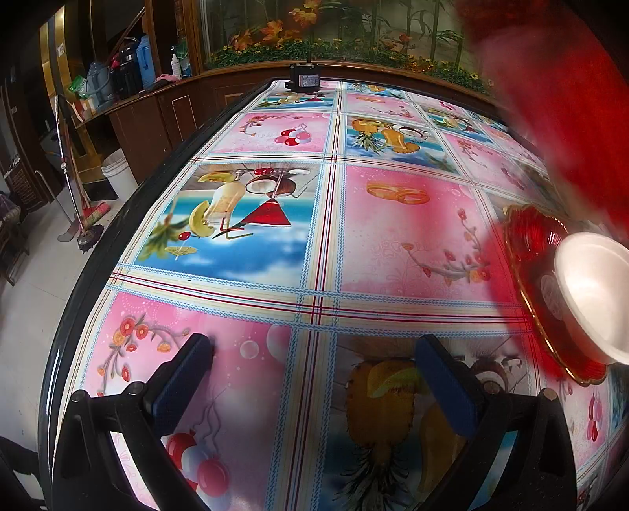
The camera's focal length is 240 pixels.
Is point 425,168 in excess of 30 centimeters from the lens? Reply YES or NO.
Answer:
NO
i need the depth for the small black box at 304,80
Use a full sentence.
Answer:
The camera sees the small black box at 304,80 at a depth of 34.9 centimeters.
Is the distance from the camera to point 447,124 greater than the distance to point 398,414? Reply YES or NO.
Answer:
YES
